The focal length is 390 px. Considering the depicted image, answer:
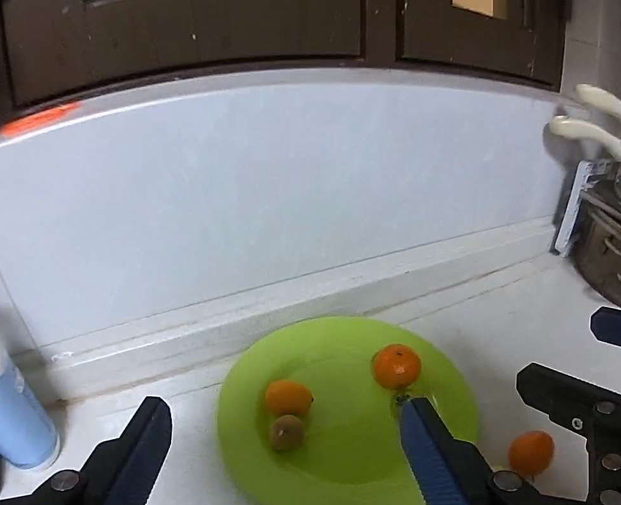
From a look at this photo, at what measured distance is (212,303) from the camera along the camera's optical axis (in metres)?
0.354

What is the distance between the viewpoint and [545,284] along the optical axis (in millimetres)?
496

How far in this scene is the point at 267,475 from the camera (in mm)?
249

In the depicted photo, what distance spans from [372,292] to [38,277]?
12.97 inches

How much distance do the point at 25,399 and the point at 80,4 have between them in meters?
0.320

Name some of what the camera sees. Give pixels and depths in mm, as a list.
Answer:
- tangerine [397,366]: 321 mm
- green plate [354,494]: 243 mm
- brown kiwi [286,432]: 271 mm

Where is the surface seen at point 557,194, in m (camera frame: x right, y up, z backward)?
(0.394, 0.104, -0.535)

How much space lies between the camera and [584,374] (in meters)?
0.348

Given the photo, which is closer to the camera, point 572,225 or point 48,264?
point 48,264

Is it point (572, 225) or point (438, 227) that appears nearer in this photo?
point (438, 227)

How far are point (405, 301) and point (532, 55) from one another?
42.2 cm

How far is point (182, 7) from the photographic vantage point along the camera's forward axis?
0.278m

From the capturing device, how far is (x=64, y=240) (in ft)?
0.864

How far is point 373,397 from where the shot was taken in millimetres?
328

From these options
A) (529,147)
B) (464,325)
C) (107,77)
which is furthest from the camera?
(529,147)

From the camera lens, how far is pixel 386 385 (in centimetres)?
32.6

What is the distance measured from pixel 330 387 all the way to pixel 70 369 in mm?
242

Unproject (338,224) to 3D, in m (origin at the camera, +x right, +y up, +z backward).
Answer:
(0.027, 0.027, -0.378)
